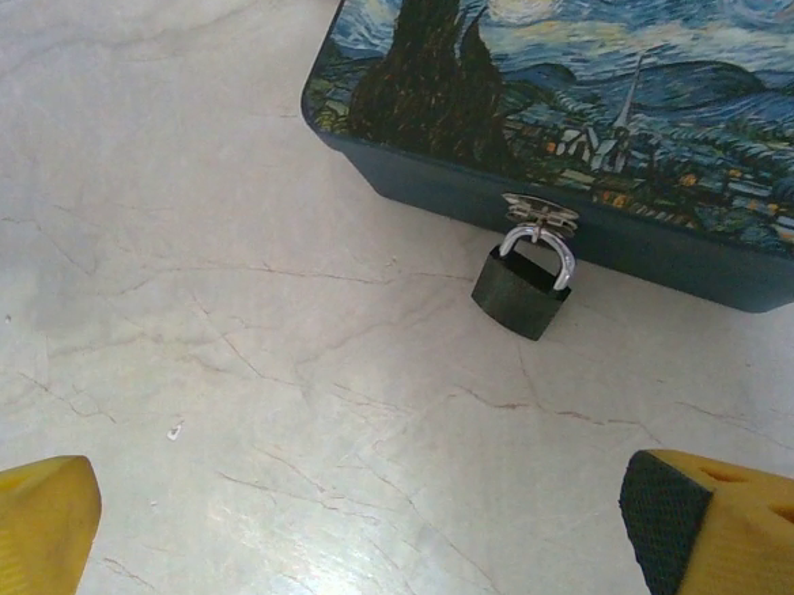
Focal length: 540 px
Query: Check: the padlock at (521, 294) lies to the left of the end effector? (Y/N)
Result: N
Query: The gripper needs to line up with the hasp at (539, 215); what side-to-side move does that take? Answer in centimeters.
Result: right: 6 centimeters
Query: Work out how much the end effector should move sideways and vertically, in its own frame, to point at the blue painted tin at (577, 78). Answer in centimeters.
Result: right: 6 centimeters; up: 6 centimeters
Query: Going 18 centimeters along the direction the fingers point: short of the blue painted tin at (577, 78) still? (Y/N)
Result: N
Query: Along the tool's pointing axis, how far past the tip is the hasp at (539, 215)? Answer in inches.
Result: 4 inches
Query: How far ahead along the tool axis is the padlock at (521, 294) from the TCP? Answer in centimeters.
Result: 10 centimeters
